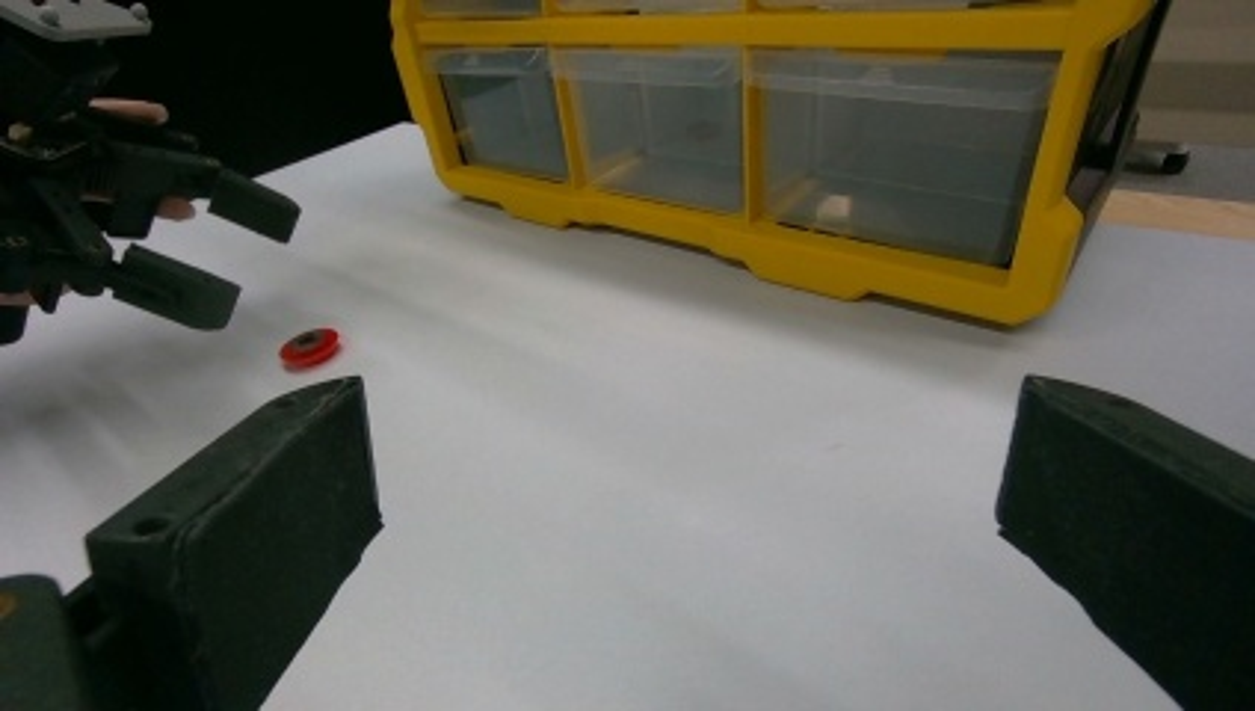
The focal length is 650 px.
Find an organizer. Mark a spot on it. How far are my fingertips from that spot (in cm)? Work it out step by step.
Where the fingertips would meet: pixel (677, 392), depth ≈ 11.2 cm
Organizer: pixel (868, 143), depth ≈ 27.0 cm
Forward = object depth − fingertip depth = 27.0 − 11.2 = 15.8 cm
Right of the fingertips ≈ 9.3 cm
Down from the fingertips ≈ -9.5 cm
Distance = √(forward² + right² + down²) = √(15.8² + 9.3² + (-9.5)²) = 20.6 cm
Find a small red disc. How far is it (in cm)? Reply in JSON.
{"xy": [312, 348], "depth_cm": 31.6}
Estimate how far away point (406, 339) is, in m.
0.321
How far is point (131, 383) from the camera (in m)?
0.321
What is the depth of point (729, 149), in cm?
31.4
